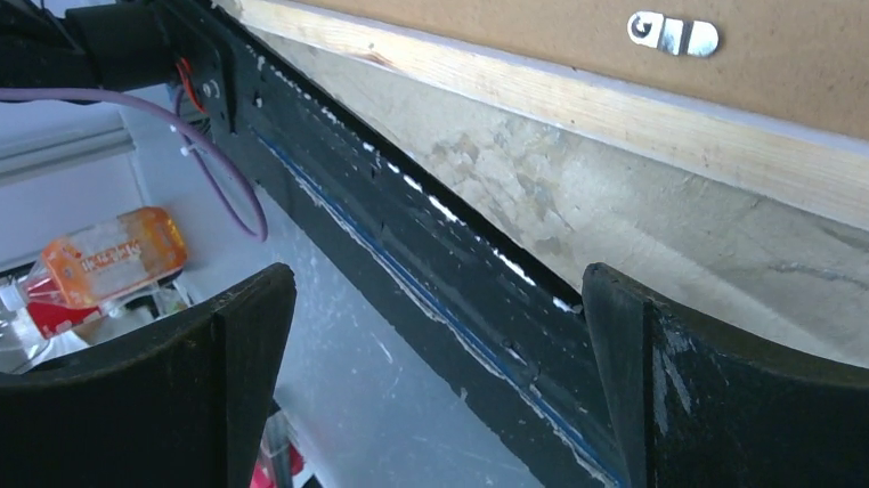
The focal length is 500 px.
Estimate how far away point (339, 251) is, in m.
0.33
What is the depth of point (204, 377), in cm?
9.3
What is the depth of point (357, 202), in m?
0.29
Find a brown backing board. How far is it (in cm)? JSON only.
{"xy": [809, 3], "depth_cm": 10.7}
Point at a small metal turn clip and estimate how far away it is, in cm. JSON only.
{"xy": [677, 37], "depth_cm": 12.8}
